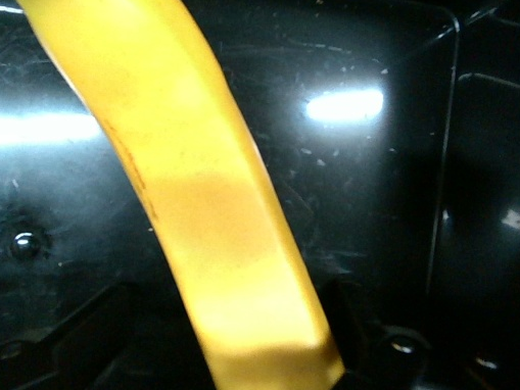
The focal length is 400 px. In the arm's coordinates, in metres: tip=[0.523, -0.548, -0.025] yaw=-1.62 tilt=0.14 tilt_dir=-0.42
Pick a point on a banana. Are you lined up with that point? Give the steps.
Banana: at (121, 36)
Going straight down, the gripper lands at: (231, 307)
Error right in the image ≈ -0.024 m
Error up in the image ≈ 0.090 m
Image right, in the arm's axes = (cos(yaw), sin(yaw)) = (cos(-1.62), sin(-1.62)) = (-0.049, -0.999)
Image up, in the arm's axes = (-sin(yaw), cos(yaw)) = (0.999, -0.049)
Move = error right · image right + error up · image up = -0.024 · (-0.049, -0.999) + 0.090 · (0.999, -0.049) = (0.091, 0.020) m
Goal = tip + move = (0.523, -0.548) + (0.091, 0.020) = (0.614, -0.528) m
Distance to move = √(0.091² + 0.020²) = 0.093 m
Lined up (within 0.02 m)? 0.093 ≥ 0.02, so no
